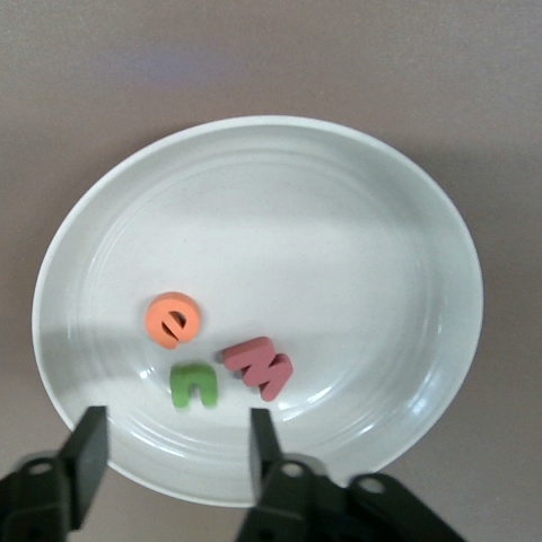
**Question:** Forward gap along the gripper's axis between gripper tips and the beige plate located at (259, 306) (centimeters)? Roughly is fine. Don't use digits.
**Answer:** Five centimetres

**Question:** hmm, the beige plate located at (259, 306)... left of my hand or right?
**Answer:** Right

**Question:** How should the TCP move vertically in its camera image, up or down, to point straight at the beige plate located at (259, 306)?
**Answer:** Up

